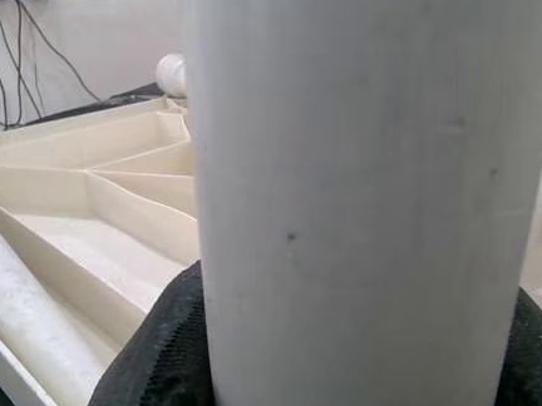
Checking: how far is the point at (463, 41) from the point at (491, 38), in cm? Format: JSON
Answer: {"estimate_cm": 0.3}
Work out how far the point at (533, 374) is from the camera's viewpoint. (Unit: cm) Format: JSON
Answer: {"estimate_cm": 5.9}
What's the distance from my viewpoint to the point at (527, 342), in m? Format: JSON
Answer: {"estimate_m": 0.063}
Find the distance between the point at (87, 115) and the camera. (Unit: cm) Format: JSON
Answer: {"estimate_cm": 47.4}
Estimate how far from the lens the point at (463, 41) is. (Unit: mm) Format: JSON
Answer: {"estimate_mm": 50}
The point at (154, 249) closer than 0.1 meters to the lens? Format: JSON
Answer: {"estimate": false}
